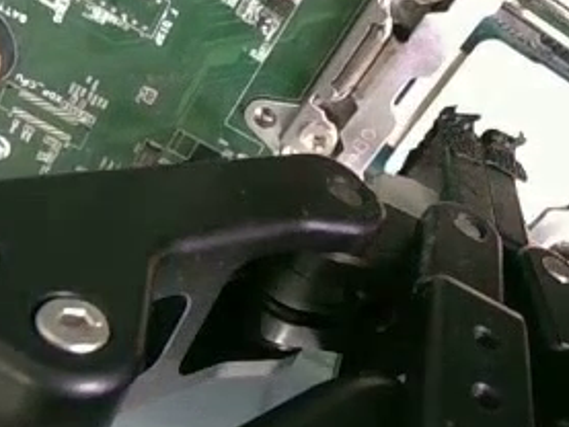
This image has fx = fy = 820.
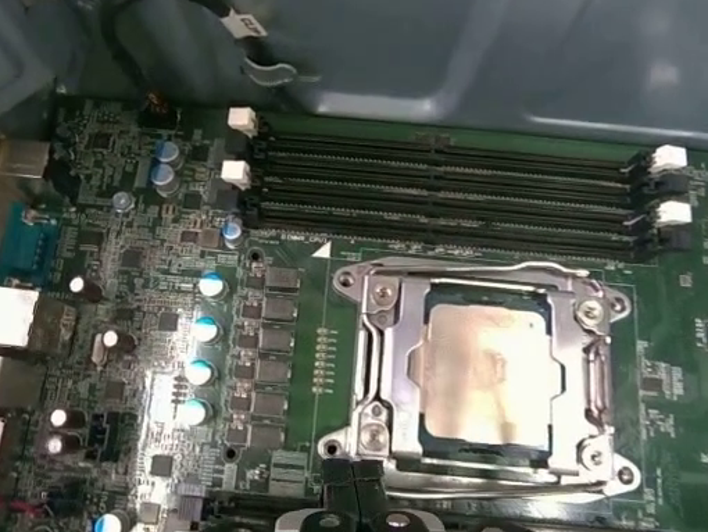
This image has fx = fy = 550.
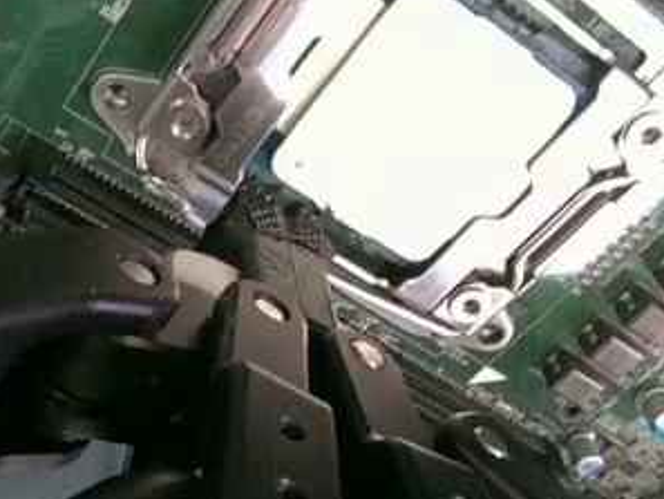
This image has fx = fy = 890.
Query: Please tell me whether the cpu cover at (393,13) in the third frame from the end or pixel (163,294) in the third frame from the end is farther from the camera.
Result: I'd go with the cpu cover at (393,13) in the third frame from the end.
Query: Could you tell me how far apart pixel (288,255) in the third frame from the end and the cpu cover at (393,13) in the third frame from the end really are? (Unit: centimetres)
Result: 8.4 cm or so.
